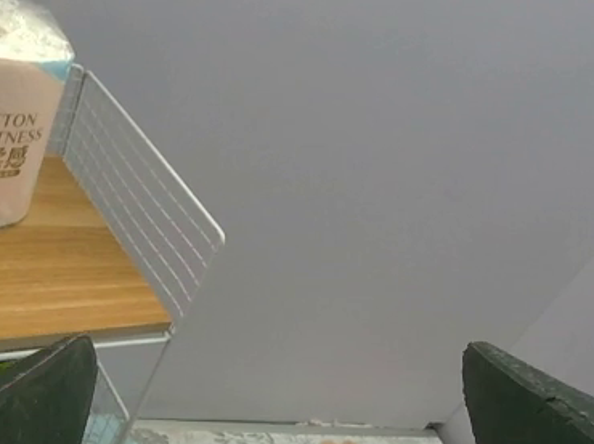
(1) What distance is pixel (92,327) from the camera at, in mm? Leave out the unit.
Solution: 332
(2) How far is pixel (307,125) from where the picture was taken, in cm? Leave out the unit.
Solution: 67.3
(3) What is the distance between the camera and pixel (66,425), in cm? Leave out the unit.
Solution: 12.7
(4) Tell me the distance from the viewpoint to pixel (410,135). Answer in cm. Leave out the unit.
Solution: 73.1
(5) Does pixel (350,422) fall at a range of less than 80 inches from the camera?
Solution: Yes
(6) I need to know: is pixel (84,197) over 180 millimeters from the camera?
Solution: Yes
